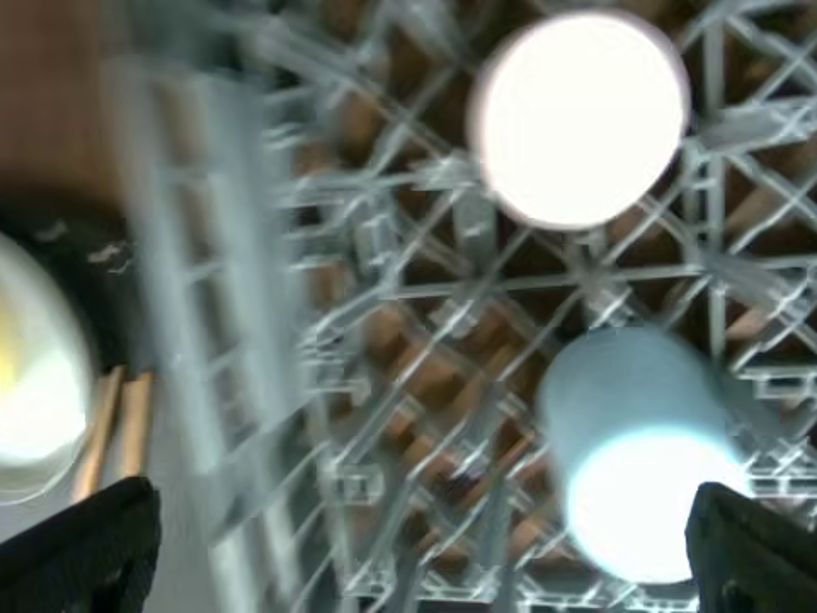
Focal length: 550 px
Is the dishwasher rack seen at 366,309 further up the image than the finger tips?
Yes
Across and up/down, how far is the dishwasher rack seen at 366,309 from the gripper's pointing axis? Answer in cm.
Left 2.9 cm / down 5.0 cm
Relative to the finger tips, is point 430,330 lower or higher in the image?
Higher
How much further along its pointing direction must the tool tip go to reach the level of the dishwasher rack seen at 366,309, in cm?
~19.0 cm
